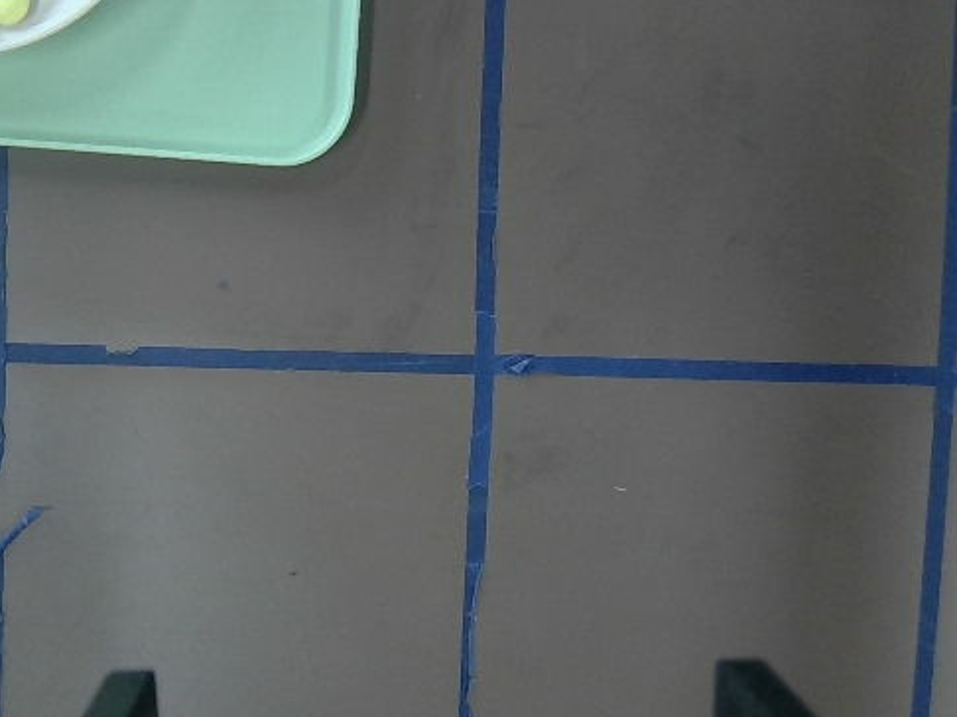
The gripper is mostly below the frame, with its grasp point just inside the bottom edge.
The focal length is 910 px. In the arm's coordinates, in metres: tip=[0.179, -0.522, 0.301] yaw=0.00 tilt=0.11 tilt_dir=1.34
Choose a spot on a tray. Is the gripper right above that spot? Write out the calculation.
Tray: at (221, 50)
Where the gripper would land: (377, 476)
Error right in the image ~ -0.071 m
Error up in the image ~ 0.212 m
Image right, in the arm's axes = (cos(yaw), sin(yaw)) = (cos(0.00), sin(0.00)) = (1.000, 0.000)
Image up, in the arm's axes = (-sin(yaw), cos(yaw)) = (0.000, 1.000)
Move = error right * image right + error up * image up = -0.071 * (1.000, 0.000) + 0.212 * (0.000, 1.000) = (-0.071, 0.212) m
New position = tip + move = (0.179, -0.522) + (-0.071, 0.212) = (0.108, -0.310) m
Length of the move = sqrt((-0.071)**2 + 0.212**2) = 0.224 m
Lined up (within 0.02 m)? 0.224 >= 0.02, so no
